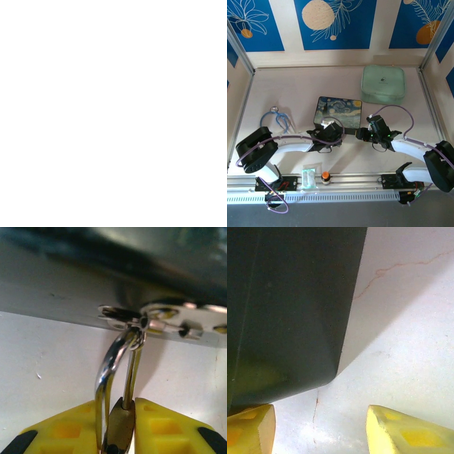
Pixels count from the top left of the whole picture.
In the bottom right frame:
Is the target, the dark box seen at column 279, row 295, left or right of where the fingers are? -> Left.
